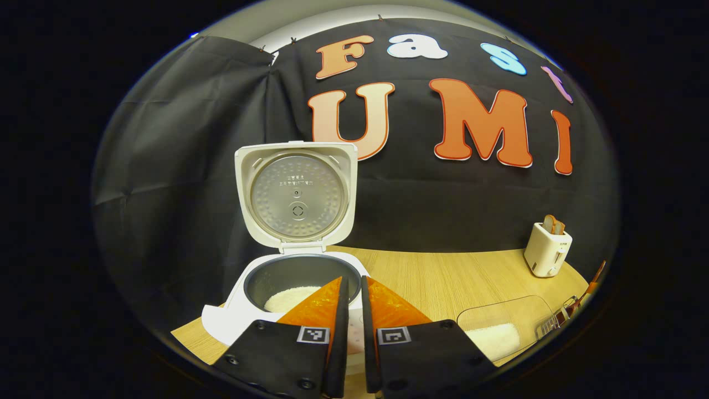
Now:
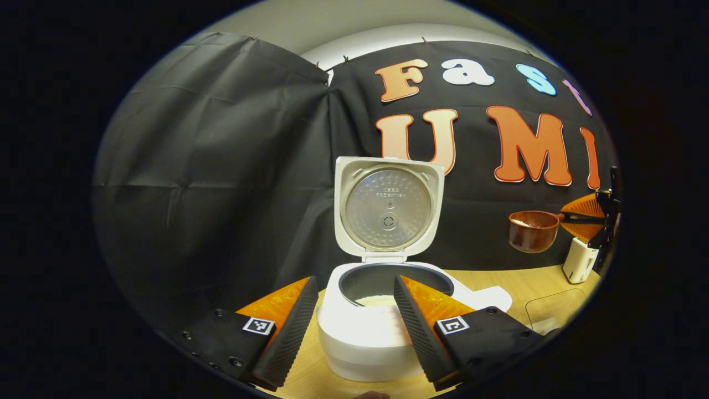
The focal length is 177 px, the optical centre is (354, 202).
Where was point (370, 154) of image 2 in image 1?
[301, 134]
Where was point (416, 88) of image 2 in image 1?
[355, 63]
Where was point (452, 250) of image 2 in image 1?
[391, 233]
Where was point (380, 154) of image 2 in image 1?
[310, 133]
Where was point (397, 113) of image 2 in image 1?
[331, 89]
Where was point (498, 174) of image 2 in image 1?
[438, 151]
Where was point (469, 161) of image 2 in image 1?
[405, 137]
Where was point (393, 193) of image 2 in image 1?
[298, 181]
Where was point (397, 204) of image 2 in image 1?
[304, 192]
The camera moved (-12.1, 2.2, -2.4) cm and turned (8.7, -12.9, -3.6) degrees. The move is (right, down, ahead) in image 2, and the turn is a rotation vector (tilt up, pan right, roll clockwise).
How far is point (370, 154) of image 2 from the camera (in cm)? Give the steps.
Same point in image 1: (301, 134)
Lens distortion: too large to triangulate
Estimated depth ≈ 84.6 cm
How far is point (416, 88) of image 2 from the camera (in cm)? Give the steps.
Same point in image 1: (355, 63)
Lens distortion: too large to triangulate
Estimated depth ≈ 61.7 cm
